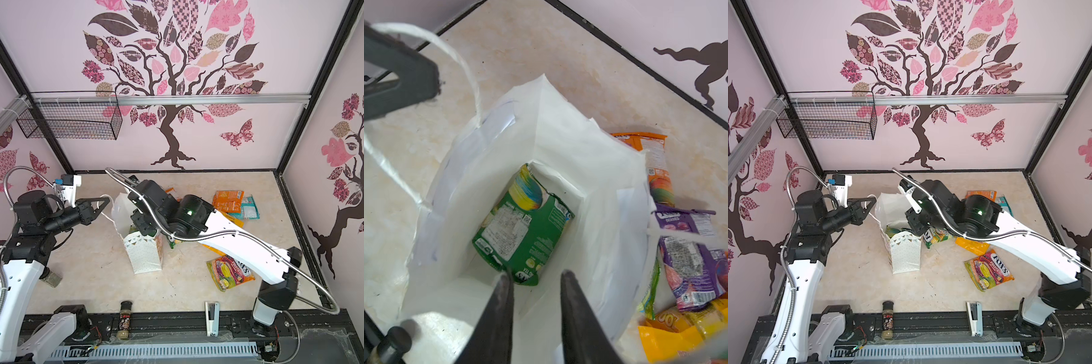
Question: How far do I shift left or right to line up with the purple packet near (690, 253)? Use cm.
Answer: My estimate is 25.7cm to the right.

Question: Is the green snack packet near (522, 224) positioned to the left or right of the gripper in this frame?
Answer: It's left for the green snack packet near (522, 224).

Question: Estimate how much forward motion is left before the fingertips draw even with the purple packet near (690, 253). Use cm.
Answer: 19.9cm or so.

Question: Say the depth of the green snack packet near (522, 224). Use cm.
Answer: It's 36.7cm away.

